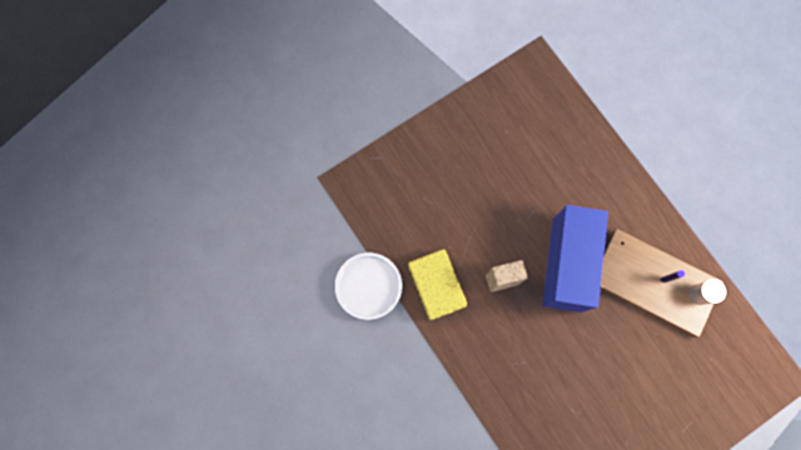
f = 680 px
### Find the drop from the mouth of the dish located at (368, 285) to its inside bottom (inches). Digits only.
0.4

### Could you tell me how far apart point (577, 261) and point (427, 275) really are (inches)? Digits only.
8.1

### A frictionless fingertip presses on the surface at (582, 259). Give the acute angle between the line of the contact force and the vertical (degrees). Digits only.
0

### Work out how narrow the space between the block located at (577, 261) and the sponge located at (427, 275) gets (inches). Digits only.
4.3

